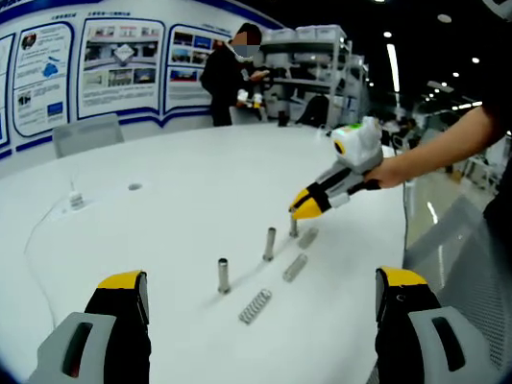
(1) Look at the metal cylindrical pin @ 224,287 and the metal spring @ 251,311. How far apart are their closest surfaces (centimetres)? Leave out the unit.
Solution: 3.4
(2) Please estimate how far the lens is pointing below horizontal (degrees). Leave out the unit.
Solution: 27
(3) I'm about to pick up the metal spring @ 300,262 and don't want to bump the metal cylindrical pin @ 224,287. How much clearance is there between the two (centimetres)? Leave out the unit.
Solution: 7.8
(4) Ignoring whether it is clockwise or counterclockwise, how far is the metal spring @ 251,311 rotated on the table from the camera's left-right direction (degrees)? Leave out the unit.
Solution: 54
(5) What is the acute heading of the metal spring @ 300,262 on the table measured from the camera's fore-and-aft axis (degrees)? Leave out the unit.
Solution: 37
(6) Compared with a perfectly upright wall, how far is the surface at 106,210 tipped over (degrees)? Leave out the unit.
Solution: 90
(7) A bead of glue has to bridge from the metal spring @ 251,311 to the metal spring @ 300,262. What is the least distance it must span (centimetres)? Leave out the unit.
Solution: 3.7
